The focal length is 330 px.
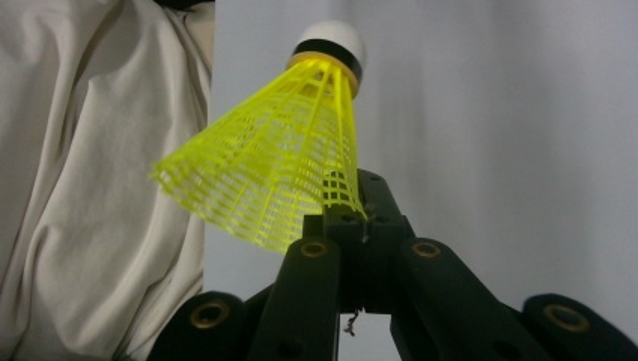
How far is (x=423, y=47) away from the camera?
21.0cm

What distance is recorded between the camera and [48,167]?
0.736 ft

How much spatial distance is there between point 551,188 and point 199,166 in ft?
0.630

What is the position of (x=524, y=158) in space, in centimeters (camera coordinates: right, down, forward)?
(11.9, -1.2, 18.8)

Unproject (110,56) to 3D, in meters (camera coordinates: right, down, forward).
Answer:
(-0.168, -0.100, 0.262)

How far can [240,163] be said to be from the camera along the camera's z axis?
81mm

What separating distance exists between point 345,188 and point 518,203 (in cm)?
14.5

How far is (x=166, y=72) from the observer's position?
0.280 m

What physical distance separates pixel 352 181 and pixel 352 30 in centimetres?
4.1

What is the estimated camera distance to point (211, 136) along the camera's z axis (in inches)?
3.13

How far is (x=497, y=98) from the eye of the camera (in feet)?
0.643

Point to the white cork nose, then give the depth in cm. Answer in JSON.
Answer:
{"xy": [331, 38], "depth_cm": 8.4}

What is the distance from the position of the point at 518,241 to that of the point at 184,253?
23.7 centimetres

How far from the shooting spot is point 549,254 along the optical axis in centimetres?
17.9

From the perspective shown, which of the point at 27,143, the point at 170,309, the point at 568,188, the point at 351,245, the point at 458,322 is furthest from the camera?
the point at 170,309

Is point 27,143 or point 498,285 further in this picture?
point 27,143

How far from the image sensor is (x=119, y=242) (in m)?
0.249

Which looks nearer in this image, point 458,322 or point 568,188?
point 458,322
